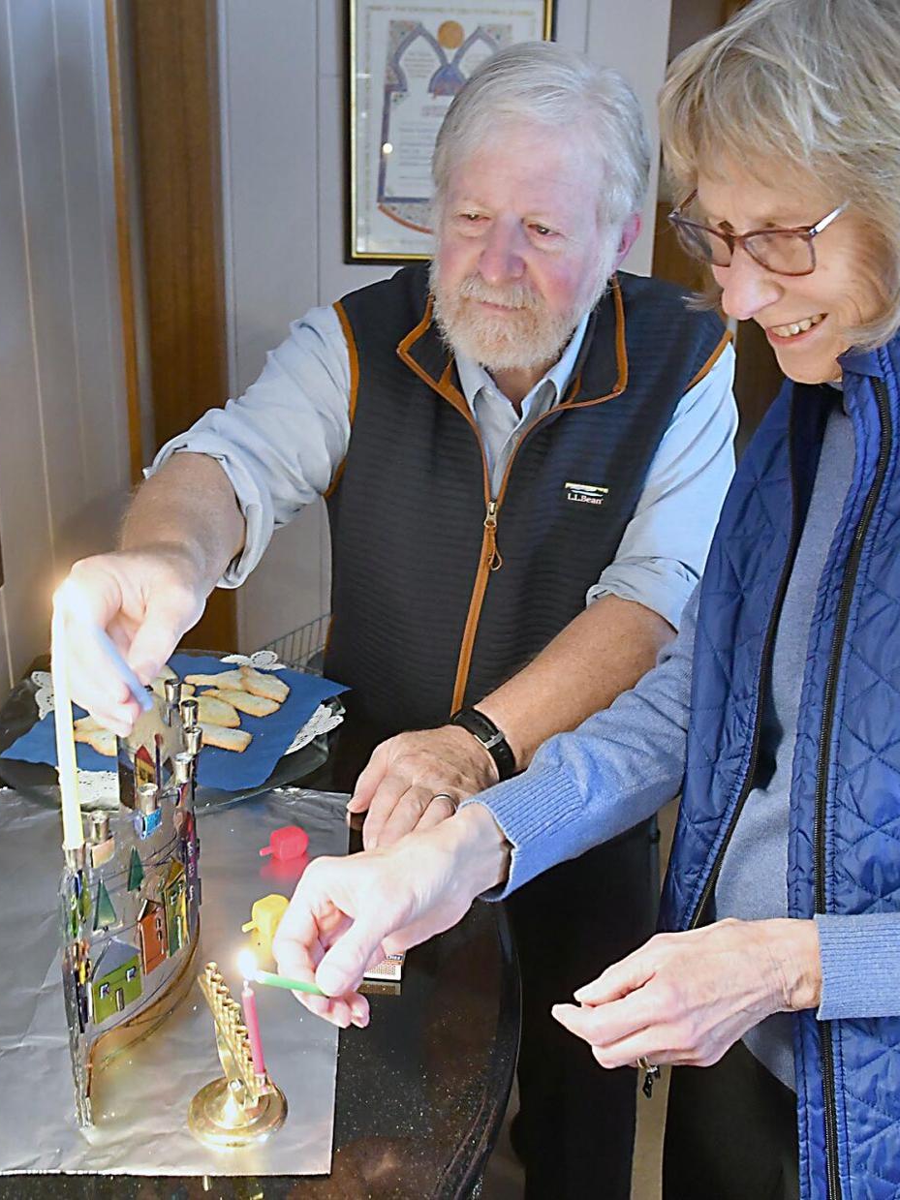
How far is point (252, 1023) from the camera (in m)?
0.942
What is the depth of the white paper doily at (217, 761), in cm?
149.5
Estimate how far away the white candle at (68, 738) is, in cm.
87.0
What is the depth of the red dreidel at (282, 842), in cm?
129.5
